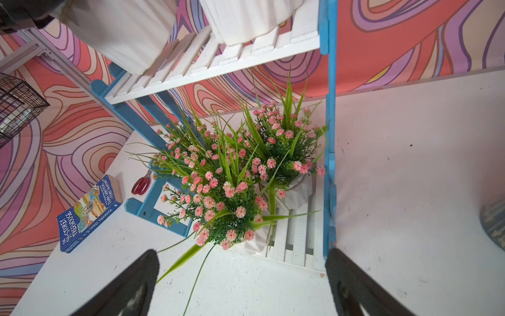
wrist-cam TCP alignment to the rack at (331, 114): Right by 85 mm, up by 45 mm
distance camera to the rack at (331, 114): 175 mm
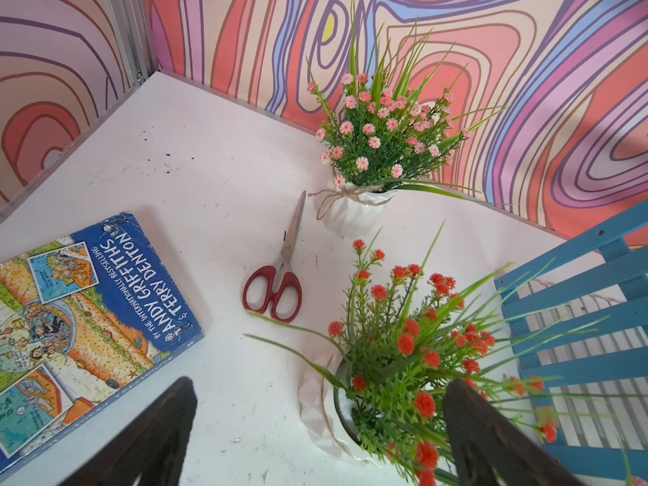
distance camera to the blue book at (43, 320): 211 mm
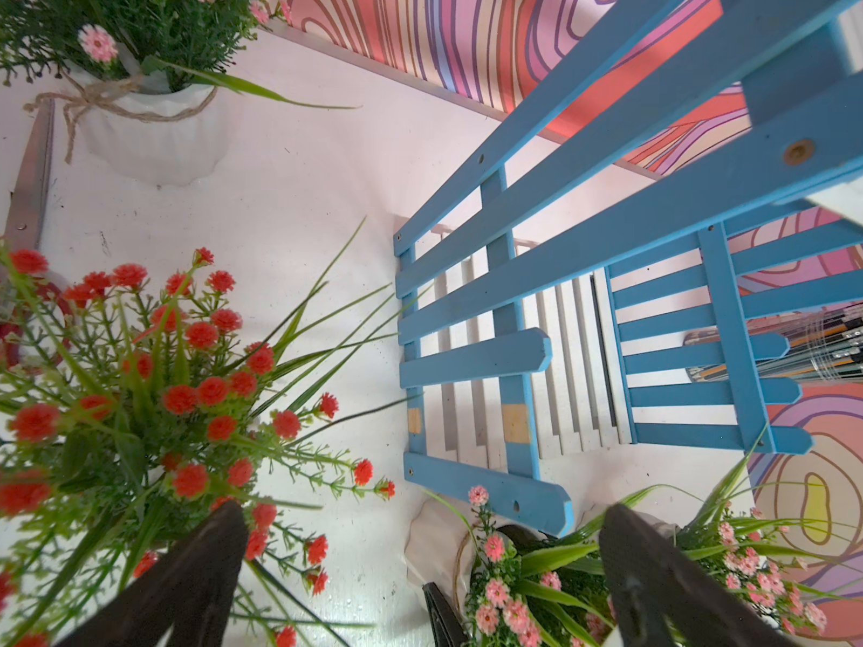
distance camera to the rack at (475, 358): 222 mm
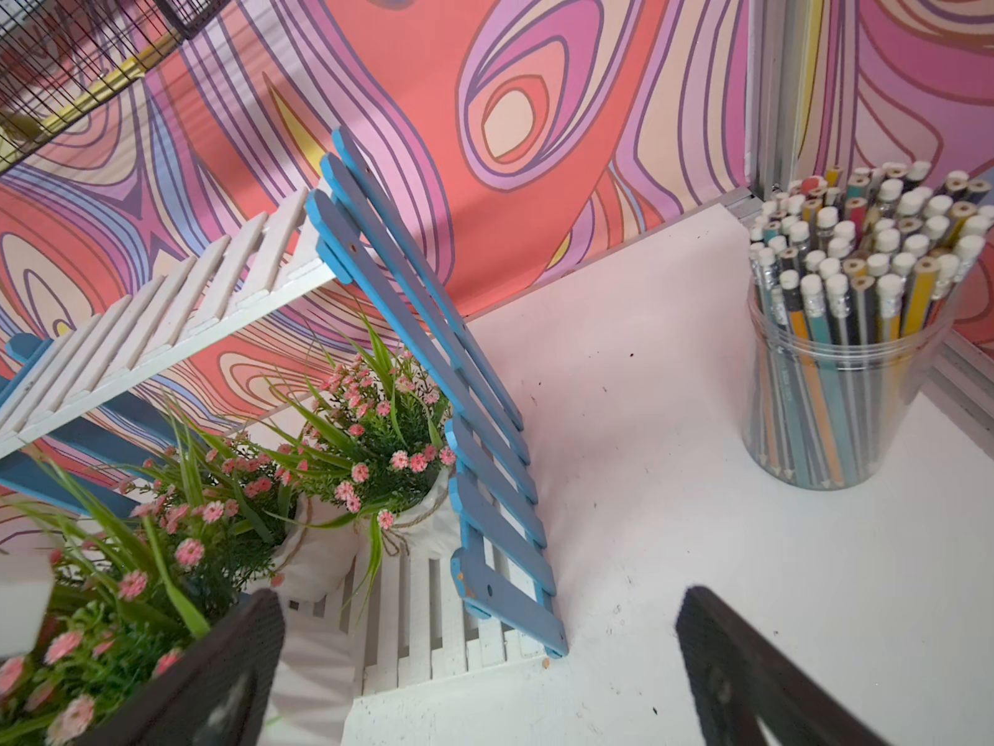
distance camera to the pencil cup at (845, 363): 206 mm
